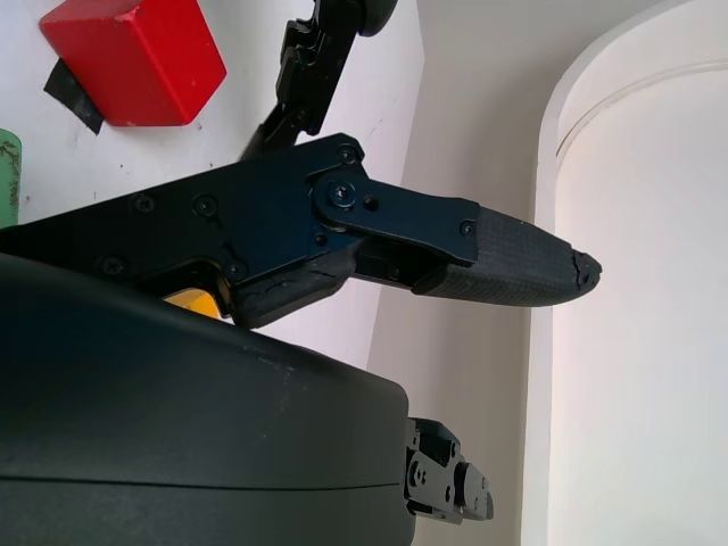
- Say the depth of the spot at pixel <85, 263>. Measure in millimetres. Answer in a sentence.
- Along the camera's viewing axis, the spot at pixel <85, 263> is 70mm out.
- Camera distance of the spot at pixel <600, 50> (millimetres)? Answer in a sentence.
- The distance from the camera to the spot at pixel <600, 50> is 726mm.
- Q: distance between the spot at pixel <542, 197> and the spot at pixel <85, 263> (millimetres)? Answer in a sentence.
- The 3D distance between the spot at pixel <542, 197> and the spot at pixel <85, 263> comes to 651mm.
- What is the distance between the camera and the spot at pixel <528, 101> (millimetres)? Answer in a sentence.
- From the viewpoint of this photo, the spot at pixel <528, 101> is 813mm away.
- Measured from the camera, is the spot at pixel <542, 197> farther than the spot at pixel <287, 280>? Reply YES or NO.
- YES
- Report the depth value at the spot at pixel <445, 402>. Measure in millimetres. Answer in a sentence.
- The z-distance from the camera to the spot at pixel <445, 402> is 620mm.
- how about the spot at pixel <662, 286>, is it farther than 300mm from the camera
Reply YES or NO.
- YES
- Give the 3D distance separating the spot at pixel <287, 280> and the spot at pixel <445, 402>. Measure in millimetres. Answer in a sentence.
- Measured point to point, the spot at pixel <287, 280> and the spot at pixel <445, 402> are 575mm apart.
